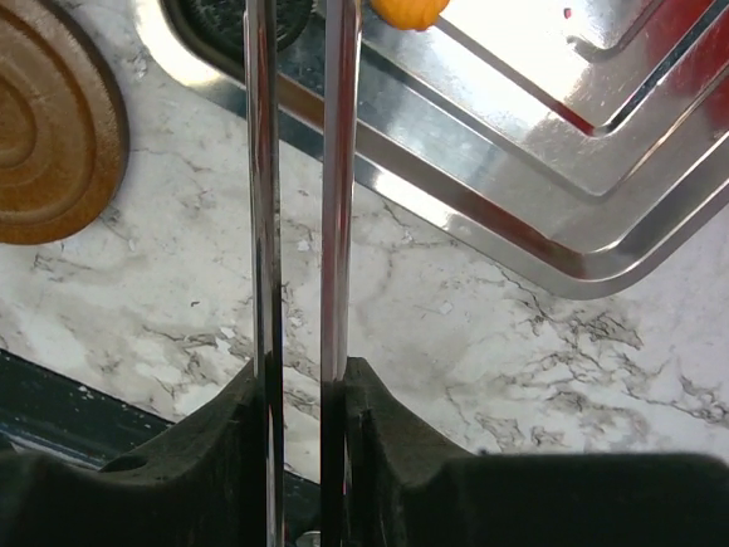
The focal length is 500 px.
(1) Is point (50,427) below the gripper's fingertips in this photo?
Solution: Yes.
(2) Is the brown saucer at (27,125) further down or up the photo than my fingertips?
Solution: Up.
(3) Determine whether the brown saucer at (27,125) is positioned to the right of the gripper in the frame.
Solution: No.
